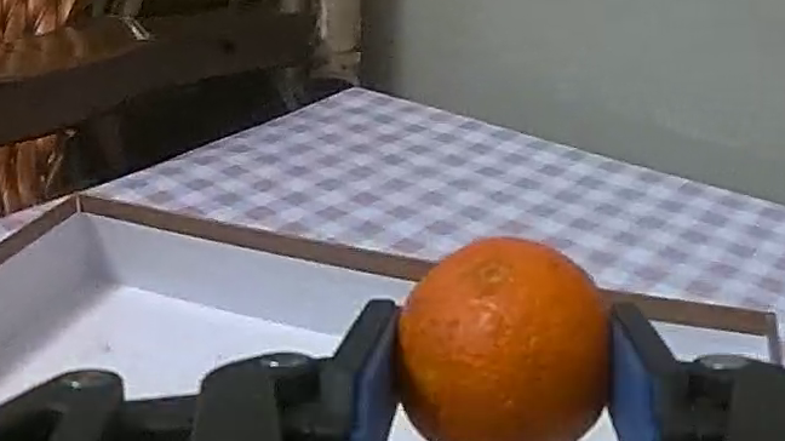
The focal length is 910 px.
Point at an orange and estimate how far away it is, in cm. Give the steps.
Pixel: (502, 333)
Endpoints: (397, 351), (608, 351)
Size in the image = 608 - 397 = 211 px
Real size: about 3.0 cm
Distance from the camera = focal length * real size / size in the image = 910 * 3.0 / 211 = 12.9 cm
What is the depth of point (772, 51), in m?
0.595
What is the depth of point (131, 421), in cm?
8.5
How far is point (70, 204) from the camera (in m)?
0.395
